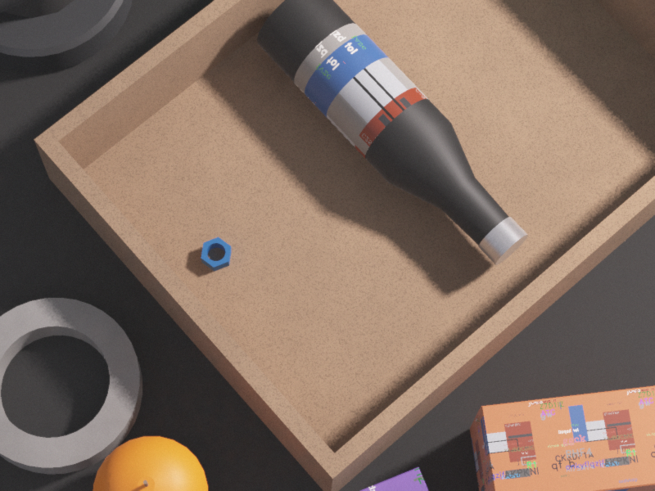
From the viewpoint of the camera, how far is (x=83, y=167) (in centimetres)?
117.6

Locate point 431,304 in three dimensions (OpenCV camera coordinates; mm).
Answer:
(72, 40, 1154)

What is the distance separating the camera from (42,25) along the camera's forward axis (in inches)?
46.32

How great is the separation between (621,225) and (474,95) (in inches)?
6.53

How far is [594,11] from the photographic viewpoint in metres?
1.225

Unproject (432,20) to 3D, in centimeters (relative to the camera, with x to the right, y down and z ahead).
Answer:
(7.7, -16.4, 122.0)

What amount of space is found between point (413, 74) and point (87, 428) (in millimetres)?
345

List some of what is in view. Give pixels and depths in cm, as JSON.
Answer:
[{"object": "nut", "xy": [212, 245], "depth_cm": 115.5}]

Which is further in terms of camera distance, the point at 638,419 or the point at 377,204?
the point at 377,204

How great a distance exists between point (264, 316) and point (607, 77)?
1.000 feet

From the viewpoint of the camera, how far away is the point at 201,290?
115.3cm

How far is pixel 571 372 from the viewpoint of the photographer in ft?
3.753

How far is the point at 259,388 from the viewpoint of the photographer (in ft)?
3.475

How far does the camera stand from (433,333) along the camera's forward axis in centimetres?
114.7

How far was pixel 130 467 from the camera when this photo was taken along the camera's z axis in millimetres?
1051

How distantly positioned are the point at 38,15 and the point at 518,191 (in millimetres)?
361

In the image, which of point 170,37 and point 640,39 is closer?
point 170,37

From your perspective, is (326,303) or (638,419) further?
(326,303)
